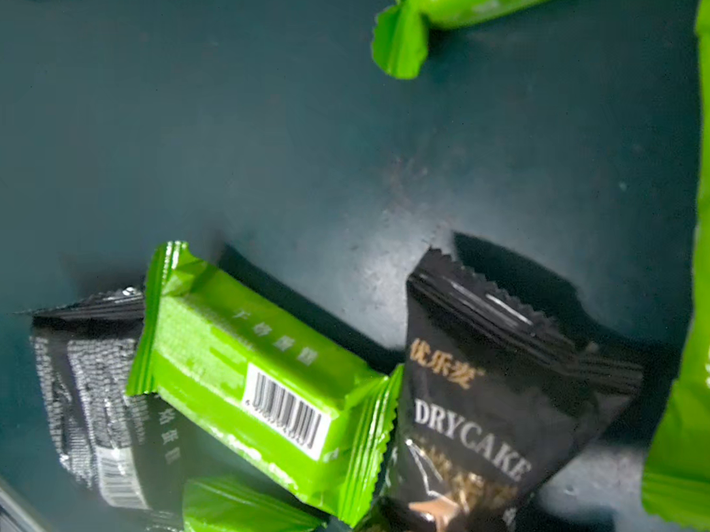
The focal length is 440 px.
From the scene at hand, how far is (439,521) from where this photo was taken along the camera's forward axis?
0.088 m

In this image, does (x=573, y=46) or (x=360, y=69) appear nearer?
(x=573, y=46)

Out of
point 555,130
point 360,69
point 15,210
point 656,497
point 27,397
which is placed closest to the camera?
point 656,497

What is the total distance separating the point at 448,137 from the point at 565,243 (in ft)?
0.115

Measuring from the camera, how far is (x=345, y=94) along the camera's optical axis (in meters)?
0.114

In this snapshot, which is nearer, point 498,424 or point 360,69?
point 498,424

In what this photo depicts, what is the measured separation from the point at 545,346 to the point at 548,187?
32 millimetres

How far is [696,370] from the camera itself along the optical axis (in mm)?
64

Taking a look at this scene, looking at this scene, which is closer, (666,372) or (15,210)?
(666,372)

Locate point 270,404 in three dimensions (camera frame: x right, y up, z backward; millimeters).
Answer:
(-20, -34, -120)

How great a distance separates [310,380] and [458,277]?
0.153ft

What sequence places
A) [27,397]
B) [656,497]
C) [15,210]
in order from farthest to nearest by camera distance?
[27,397] → [15,210] → [656,497]

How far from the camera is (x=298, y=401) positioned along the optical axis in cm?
11.5

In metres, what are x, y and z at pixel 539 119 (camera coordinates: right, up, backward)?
(0.039, 0.029, -0.088)

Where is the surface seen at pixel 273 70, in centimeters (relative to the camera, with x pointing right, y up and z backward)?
(-1.9, 4.6, -12.5)

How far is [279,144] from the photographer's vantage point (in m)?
0.128

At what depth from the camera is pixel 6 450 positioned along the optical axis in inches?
10.60

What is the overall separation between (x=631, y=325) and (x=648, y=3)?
0.192 feet

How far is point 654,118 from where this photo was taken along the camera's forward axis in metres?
0.076

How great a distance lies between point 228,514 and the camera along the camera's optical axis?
0.494 ft

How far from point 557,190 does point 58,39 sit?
0.163m

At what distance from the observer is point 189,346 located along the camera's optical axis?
133 mm

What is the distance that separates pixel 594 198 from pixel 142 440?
0.490 feet
